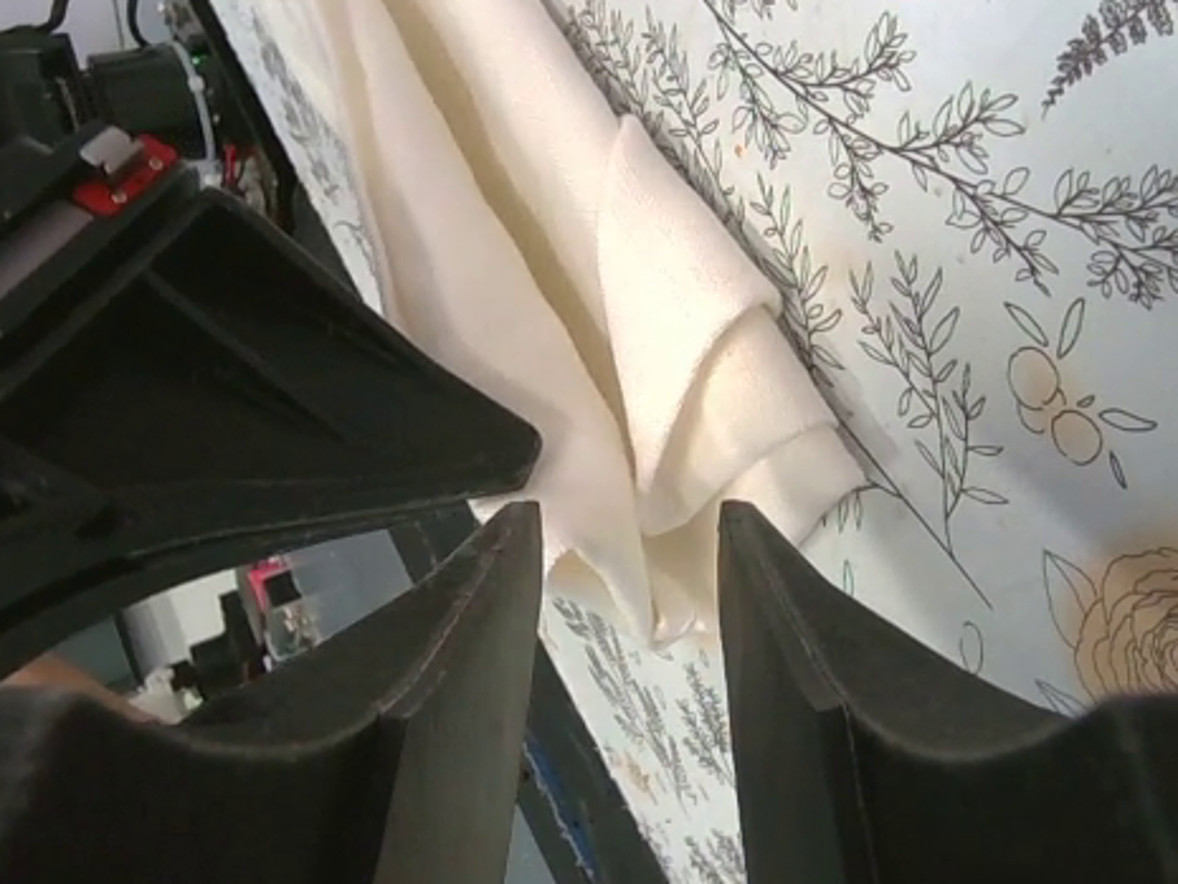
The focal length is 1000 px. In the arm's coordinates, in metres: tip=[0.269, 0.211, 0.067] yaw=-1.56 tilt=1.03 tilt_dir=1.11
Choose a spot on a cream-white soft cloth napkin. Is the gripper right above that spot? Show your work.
Cream-white soft cloth napkin: pixel (553, 262)
Spot straight below the gripper: (889, 427)
Gap right in the picture ≈ -0.089 m
Gap up in the picture ≈ 0.009 m
Picture right, in the arm's axes = (cos(yaw), sin(yaw)) = (cos(-1.56), sin(-1.56)) = (0.011, -1.000)
Picture up, in the arm's axes = (-sin(yaw), cos(yaw)) = (1.000, 0.011)
Move = gap right × picture right + gap up × picture up = -0.089 × (0.011, -1.000) + 0.009 × (1.000, 0.011) = (0.008, 0.089) m
New position = tip + move = (0.269, 0.211) + (0.008, 0.089) = (0.277, 0.300) m
Distance to move = √(0.008² + 0.089²) = 0.089 m
Lined up (within 0.02 m)? 0.089 ≥ 0.02, so no
